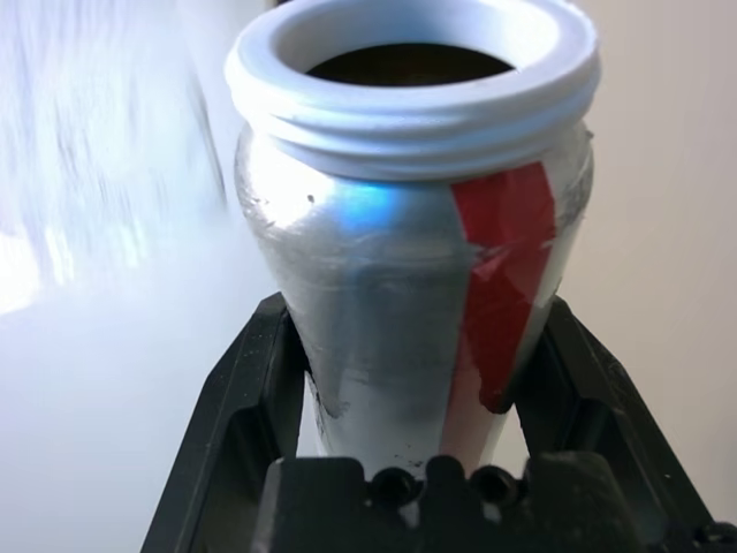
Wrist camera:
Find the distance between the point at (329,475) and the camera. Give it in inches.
2.4 in.

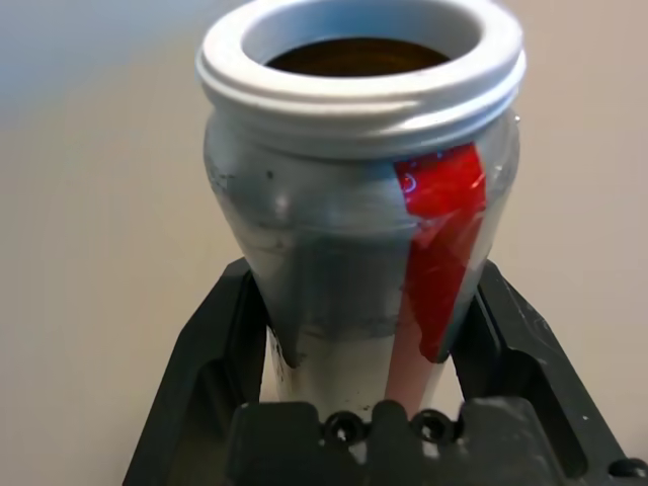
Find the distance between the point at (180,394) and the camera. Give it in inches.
2.7 in.

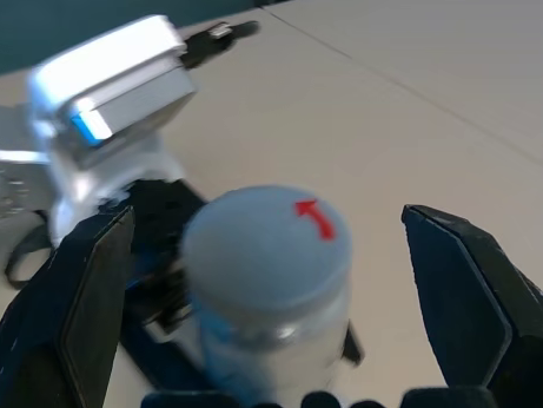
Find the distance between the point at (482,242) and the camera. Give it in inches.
3.9 in.

